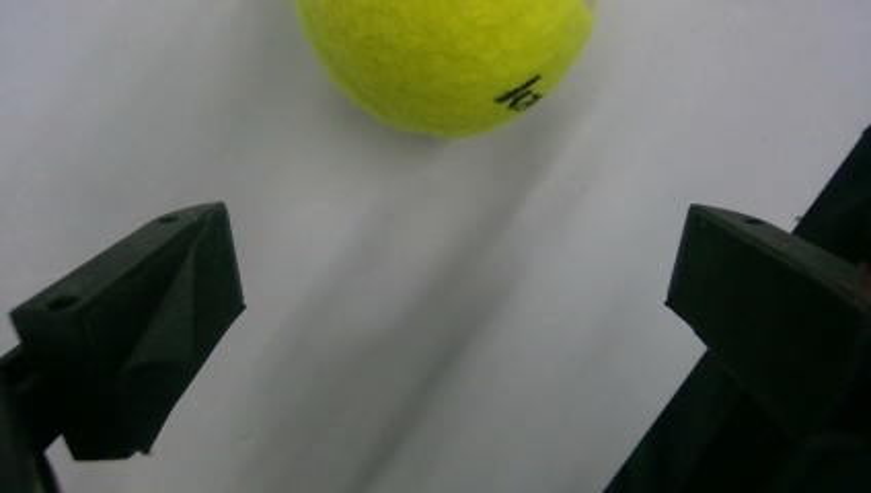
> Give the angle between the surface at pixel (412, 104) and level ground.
63°.
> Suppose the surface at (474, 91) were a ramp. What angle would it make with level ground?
51°.
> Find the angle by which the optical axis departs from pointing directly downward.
9°.
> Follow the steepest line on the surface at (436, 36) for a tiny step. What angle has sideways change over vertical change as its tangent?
57°.
